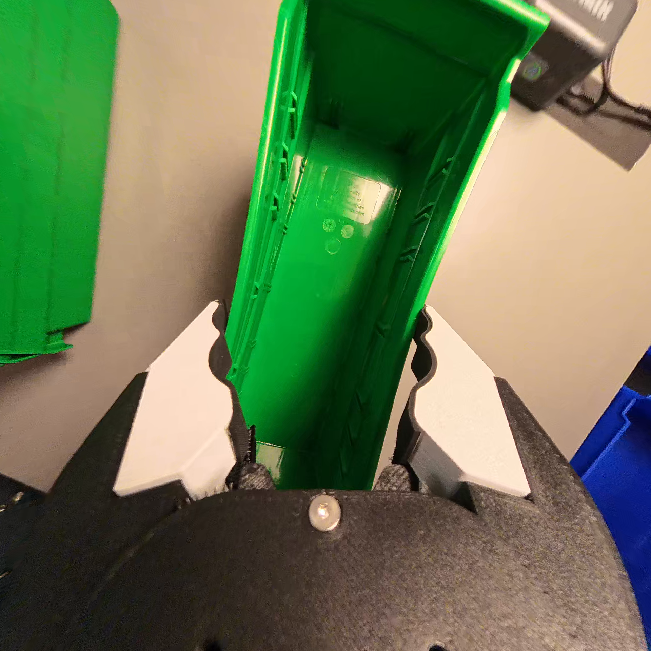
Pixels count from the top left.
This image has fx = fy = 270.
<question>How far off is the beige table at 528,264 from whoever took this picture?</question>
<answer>272mm</answer>
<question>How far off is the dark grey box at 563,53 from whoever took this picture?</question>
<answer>202mm</answer>
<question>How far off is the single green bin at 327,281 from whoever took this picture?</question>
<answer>213mm</answer>
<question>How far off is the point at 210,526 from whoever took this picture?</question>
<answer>48mm</answer>
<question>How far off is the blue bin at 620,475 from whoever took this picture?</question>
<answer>398mm</answer>
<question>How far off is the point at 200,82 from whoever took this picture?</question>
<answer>240mm</answer>
